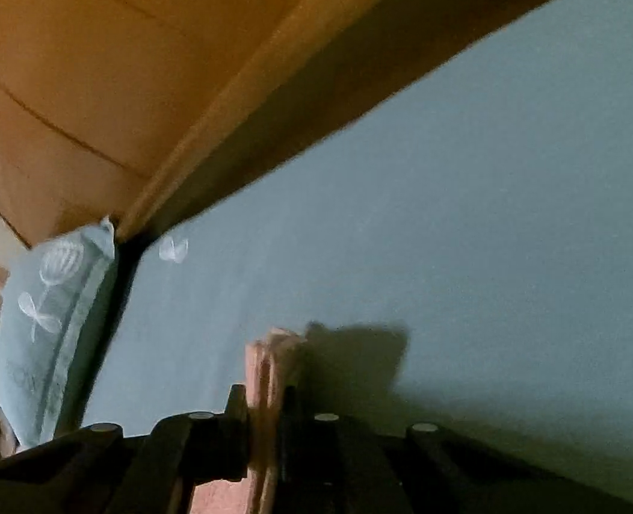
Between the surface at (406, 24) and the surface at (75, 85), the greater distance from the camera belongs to the surface at (75, 85).
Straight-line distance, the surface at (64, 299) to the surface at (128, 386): 265 millimetres.
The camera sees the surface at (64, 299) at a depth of 603 millimetres.
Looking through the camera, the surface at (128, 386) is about 428 millimetres away.
